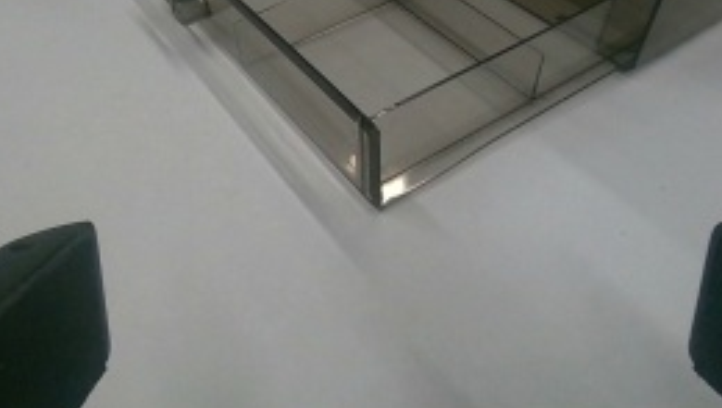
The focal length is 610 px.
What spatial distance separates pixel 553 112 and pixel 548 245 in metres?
0.054

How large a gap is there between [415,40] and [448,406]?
135mm

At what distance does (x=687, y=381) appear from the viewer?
139mm

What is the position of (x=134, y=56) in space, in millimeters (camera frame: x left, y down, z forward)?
(82, -53, 214)

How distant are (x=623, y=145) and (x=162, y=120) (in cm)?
14.4

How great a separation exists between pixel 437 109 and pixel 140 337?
9.6 centimetres

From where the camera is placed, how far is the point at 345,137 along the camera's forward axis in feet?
0.526

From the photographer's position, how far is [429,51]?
216 millimetres

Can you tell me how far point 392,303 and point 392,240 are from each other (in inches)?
0.78

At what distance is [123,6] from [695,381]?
228 mm

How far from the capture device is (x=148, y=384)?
0.445 feet

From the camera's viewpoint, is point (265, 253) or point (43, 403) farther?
point (265, 253)

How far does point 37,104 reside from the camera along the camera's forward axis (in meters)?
0.197

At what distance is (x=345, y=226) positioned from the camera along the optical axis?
166 millimetres

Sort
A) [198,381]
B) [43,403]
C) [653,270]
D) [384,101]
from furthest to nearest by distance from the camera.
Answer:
[384,101], [653,270], [198,381], [43,403]

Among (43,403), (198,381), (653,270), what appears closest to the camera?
(43,403)

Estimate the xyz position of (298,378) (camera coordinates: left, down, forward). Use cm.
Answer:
(1.4, 4.0, 13.7)

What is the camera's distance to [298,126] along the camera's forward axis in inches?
7.51

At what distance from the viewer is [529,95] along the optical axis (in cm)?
19.1

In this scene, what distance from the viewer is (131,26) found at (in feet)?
0.742

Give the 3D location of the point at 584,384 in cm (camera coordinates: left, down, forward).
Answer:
(-5.0, 4.1, 13.8)

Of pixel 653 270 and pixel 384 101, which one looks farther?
pixel 384 101
